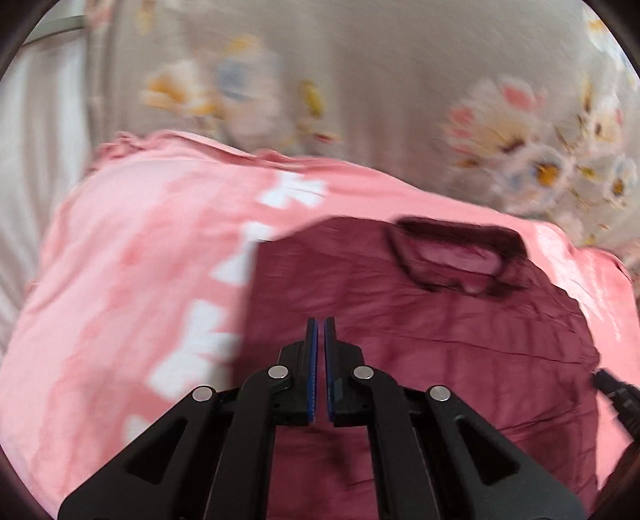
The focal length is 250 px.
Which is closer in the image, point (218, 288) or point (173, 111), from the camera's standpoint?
point (218, 288)

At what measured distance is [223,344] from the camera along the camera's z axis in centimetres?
21.7

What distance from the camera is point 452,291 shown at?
0.906 ft

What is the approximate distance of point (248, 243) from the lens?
0.313 metres

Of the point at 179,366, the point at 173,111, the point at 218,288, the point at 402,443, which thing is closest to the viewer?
the point at 402,443

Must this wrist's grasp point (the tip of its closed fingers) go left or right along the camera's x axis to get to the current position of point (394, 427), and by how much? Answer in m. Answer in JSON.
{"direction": "right", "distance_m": 0.020}

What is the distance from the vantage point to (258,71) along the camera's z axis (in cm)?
29.6

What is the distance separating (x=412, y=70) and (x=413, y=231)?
240mm

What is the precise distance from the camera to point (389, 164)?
412mm

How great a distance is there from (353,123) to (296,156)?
0.398 ft

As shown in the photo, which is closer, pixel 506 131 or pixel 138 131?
pixel 506 131

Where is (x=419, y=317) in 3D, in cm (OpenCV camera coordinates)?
(10.8, 6.3, 24.6)

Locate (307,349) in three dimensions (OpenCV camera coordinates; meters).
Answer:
(-0.005, 0.036, 0.093)

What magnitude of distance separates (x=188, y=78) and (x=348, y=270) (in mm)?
424

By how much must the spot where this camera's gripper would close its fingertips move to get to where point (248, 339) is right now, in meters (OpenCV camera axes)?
(-0.064, 0.037, 0.077)

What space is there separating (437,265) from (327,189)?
0.701 feet

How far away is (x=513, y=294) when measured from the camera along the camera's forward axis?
27.3 cm

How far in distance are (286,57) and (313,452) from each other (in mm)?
470

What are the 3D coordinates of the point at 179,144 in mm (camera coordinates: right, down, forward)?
(-279, -228, 390)

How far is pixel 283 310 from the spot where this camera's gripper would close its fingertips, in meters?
0.108

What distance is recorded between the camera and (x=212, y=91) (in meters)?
0.325

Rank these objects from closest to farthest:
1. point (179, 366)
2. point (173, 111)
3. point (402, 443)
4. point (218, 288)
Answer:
point (402, 443) < point (179, 366) < point (218, 288) < point (173, 111)

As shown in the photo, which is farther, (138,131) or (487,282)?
(138,131)

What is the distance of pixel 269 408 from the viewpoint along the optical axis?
61 millimetres

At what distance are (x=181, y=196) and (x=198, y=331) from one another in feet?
0.640

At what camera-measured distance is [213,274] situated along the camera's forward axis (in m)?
0.275

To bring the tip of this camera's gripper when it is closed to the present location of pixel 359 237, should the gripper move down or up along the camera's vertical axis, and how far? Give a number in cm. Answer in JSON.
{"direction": "up", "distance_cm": 6.3}
